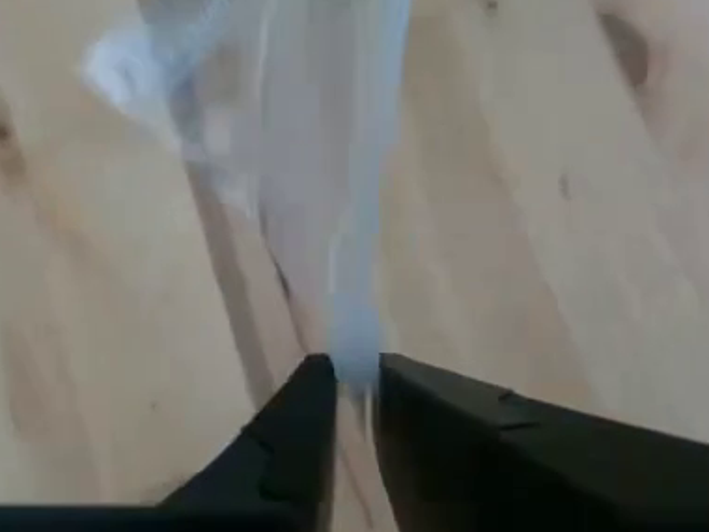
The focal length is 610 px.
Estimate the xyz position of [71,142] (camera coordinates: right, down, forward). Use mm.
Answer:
(-83, -36, 169)

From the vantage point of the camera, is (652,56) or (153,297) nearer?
(153,297)

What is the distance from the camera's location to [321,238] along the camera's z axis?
0.557ft

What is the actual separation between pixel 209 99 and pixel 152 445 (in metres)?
0.099

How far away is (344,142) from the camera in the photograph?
0.573 ft

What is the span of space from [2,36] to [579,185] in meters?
0.175

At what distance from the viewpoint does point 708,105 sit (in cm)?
18.5

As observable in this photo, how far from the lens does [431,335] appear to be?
0.168m

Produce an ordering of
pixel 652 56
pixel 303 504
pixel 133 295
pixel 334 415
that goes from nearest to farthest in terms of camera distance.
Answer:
pixel 303 504 < pixel 334 415 < pixel 133 295 < pixel 652 56

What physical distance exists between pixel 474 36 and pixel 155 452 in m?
0.150

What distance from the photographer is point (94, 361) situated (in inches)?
6.27

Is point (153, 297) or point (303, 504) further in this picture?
point (153, 297)

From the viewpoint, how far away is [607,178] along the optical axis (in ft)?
0.588

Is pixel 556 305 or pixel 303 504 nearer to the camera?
pixel 303 504

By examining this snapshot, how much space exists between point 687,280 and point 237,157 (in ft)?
0.426

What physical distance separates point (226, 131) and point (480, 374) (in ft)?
0.323

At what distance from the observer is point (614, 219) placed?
0.177 metres

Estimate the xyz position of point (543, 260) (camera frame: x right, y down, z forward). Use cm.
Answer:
(5.2, -0.1, 17.4)

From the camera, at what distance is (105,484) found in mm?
154

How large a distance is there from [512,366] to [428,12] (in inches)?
4.17

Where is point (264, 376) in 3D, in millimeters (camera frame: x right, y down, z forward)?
(-25, 30, 162)

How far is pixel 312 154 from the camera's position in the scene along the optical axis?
174 millimetres

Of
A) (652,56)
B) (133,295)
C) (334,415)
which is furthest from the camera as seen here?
(652,56)
